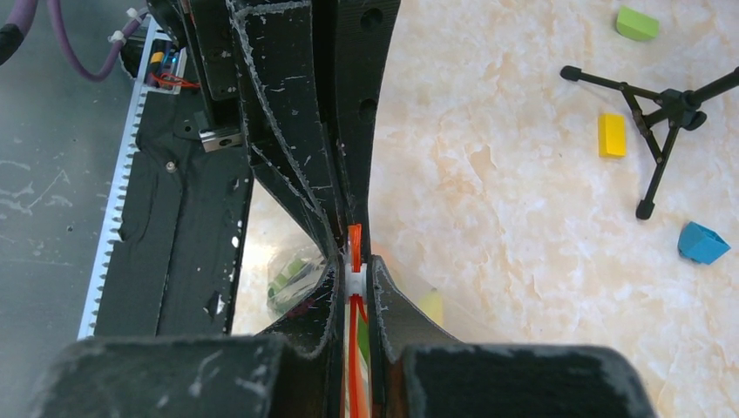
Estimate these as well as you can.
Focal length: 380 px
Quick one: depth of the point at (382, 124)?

Around 415 mm

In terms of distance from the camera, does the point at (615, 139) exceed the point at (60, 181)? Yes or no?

Yes

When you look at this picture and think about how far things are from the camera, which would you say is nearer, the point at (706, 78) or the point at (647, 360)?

The point at (647, 360)

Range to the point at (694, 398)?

Around 406 mm

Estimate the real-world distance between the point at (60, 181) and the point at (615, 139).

Around 591 mm

